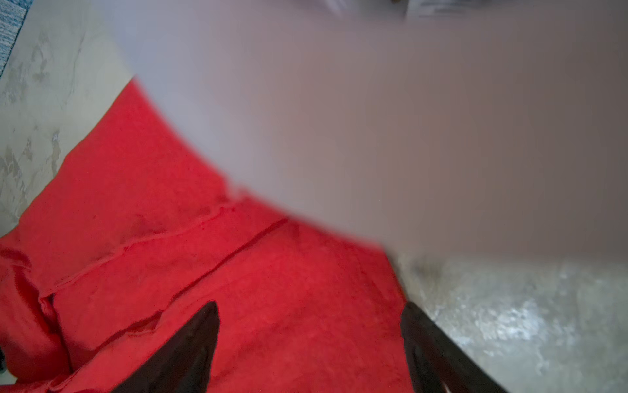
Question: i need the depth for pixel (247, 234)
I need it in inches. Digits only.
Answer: 5.9

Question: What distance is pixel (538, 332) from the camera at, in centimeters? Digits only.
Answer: 9.3

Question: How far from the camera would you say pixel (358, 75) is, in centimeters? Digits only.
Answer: 11.5

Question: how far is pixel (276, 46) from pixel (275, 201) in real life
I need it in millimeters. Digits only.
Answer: 87

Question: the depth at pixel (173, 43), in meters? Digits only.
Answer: 0.167

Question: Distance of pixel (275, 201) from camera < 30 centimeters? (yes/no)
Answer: yes

